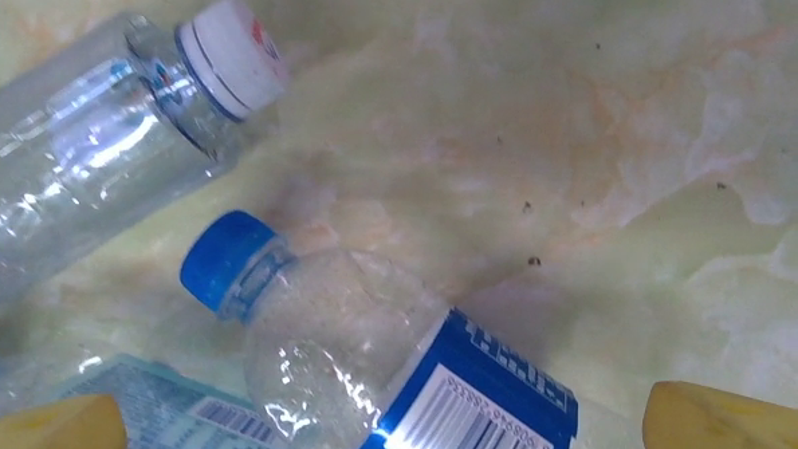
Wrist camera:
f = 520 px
Query: Sorting by position in the frame with the highest in the image listed first, which of the blue cap at column 230, row 243 or the white-capped bottle at column 125, row 122 comes first?
Result: the white-capped bottle
Query: To slide the white-capped bottle at column 125, row 122 toward the centre of the photo, which side of it should I push, right or left?
Result: left
Query: If the white cap at column 230, row 51 were nudged away from the picture's centre line, which way would it travel, right or left?
Result: left
